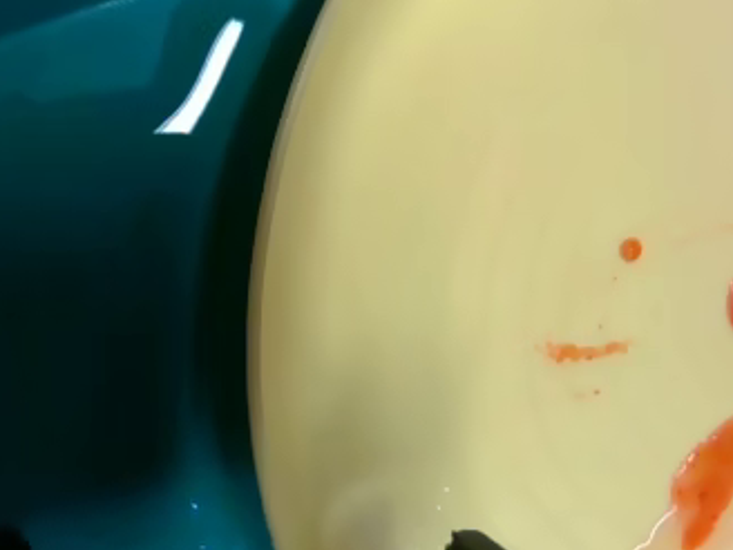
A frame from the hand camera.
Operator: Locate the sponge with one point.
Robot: sponge not visible
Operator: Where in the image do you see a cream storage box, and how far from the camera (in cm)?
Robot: not in the image
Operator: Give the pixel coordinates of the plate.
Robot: 570,193
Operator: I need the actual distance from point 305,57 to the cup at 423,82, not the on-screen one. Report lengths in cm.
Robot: not in view
